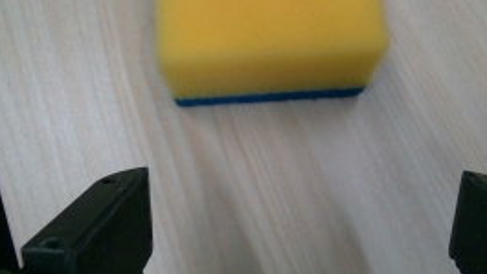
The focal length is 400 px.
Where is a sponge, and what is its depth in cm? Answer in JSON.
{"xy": [269, 13], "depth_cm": 12.0}
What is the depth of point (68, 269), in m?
0.061
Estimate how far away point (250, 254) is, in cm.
13.5
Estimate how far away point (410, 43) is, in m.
0.155
